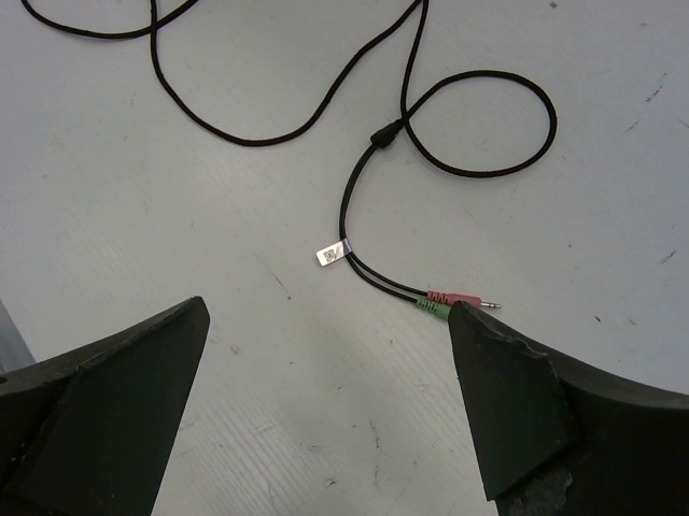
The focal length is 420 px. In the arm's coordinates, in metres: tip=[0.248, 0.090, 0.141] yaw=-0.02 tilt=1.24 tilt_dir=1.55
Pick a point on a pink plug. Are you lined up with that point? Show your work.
Pink plug: pixel (441, 298)
Spot straight below the gripper: (337, 359)
Error right in the image: about 0.067 m
Error up in the image: about 0.037 m
Image right, in the arm's axes = (cos(yaw), sin(yaw)) = (cos(-0.02), sin(-0.02)) = (1.000, -0.020)
Image up, in the arm's axes = (-sin(yaw), cos(yaw)) = (0.020, 1.000)
Move = error right * image right + error up * image up = 0.067 * (1.000, -0.020) + 0.037 * (0.020, 1.000) = (0.068, 0.036) m
Target = tip + move = (0.248, 0.090) + (0.068, 0.036) = (0.316, 0.126) m
Distance to move = sqrt(0.068^2 + 0.036^2) = 0.077 m
Lined up (within 0.02 m)? 0.077 >= 0.02, so no
